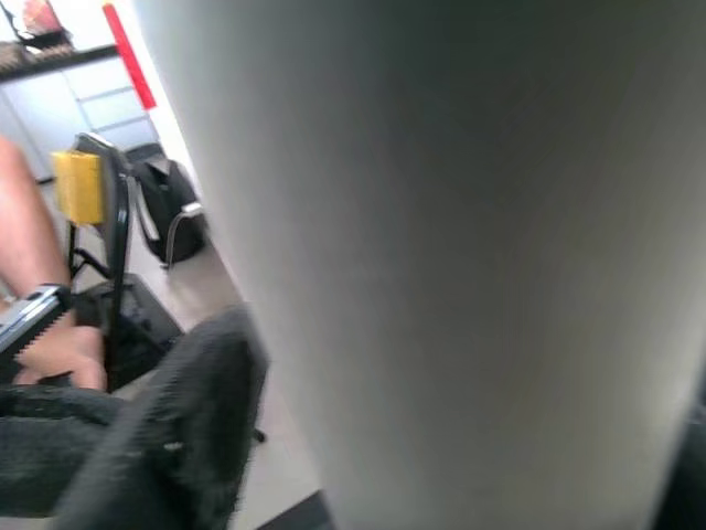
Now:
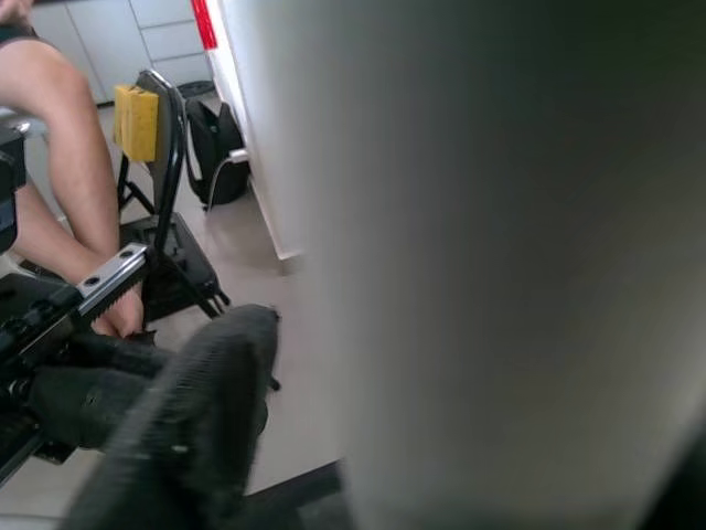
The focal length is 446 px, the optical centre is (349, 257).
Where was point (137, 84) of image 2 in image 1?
[76, 149]
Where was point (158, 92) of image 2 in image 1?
[98, 152]
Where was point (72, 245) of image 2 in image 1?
hidden
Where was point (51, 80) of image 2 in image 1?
out of view
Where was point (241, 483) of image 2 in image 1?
on the gripper
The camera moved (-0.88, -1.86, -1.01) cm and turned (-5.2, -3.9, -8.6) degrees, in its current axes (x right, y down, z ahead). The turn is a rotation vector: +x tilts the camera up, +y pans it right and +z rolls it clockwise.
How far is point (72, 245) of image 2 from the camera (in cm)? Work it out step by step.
Same point in image 1: hidden, so can't triangulate
Estimated depth ≈ 80.5 cm
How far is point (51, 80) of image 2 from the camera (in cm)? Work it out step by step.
Same point in image 1: out of view, so can't triangulate
Estimated depth ≈ 82.7 cm
